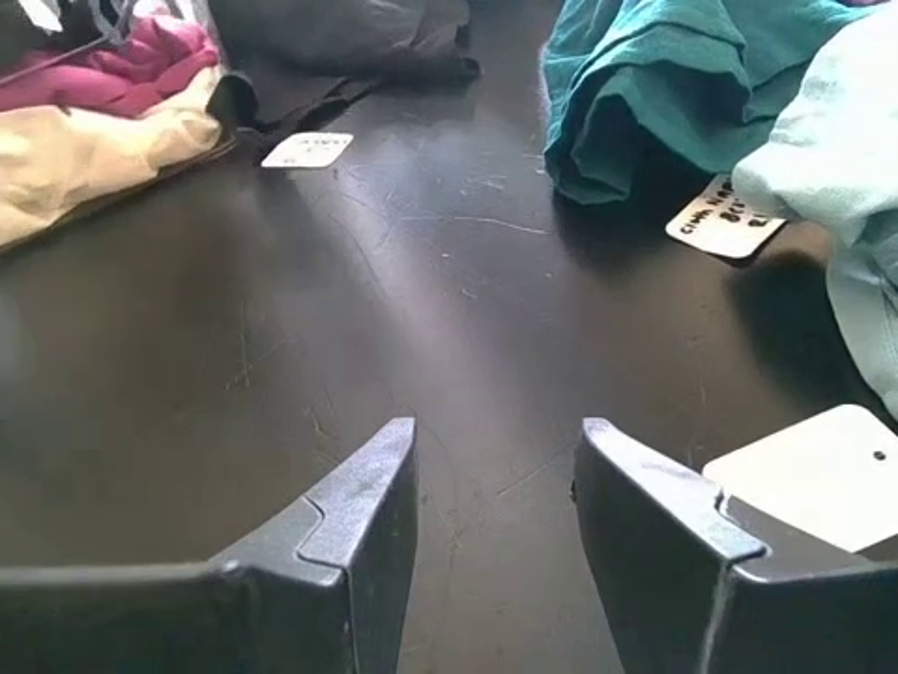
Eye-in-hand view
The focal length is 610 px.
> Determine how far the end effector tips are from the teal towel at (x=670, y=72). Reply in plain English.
The teal towel at (x=670, y=72) lies roughly 193 millimeters from the fingertips.
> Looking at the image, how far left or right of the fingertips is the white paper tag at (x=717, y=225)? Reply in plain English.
Laterally, the white paper tag at (x=717, y=225) lies away from the gripper tips by 97 millimeters to the right.
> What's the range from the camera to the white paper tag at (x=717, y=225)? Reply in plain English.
In this image, the depth of the white paper tag at (x=717, y=225) is roughly 237 millimeters.
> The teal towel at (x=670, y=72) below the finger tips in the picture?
No.
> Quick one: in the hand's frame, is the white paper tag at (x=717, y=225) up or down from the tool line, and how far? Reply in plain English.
On the wrist cam picture, the white paper tag at (x=717, y=225) is away from where the fingers aim, vertically, by 14 millimeters up.
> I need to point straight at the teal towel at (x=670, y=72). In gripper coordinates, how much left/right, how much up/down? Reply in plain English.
In the gripper's own frame, pointing the fingers straight at the teal towel at (x=670, y=72) calls for a shift of 79 millimeters to the right and 70 millimeters up.
